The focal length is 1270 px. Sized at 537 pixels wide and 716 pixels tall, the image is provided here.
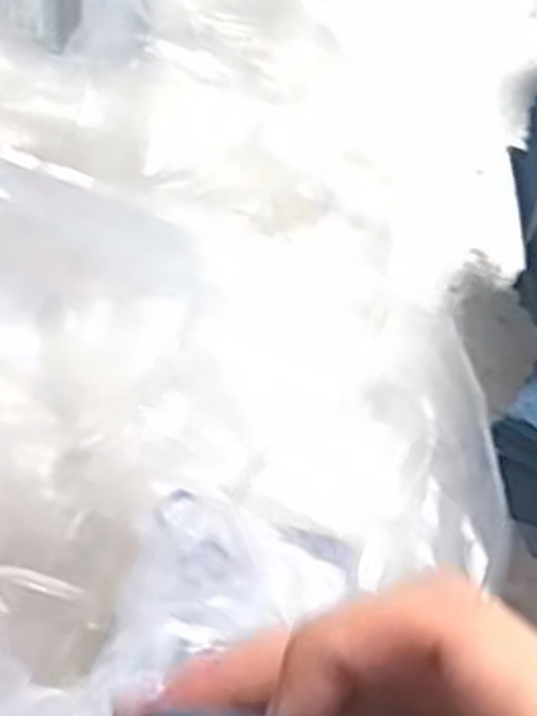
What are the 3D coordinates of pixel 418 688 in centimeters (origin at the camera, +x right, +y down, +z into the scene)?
(2.8, 6.3, 24.0)

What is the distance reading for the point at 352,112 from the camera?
23.51 inches

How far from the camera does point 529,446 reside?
0.427m

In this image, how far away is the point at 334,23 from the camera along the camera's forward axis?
1.985ft

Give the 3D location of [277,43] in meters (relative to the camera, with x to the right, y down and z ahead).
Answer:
(0.005, -0.147, 0.599)

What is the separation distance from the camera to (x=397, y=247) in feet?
1.885

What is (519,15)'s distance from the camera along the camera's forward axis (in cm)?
60.5

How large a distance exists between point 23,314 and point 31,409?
4.4 cm

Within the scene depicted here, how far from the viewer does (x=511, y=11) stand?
606 millimetres

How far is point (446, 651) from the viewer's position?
23.8 cm

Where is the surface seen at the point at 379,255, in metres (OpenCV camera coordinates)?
(0.050, -0.046, 0.574)

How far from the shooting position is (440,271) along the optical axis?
0.568m

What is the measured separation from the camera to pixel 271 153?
57.7 cm
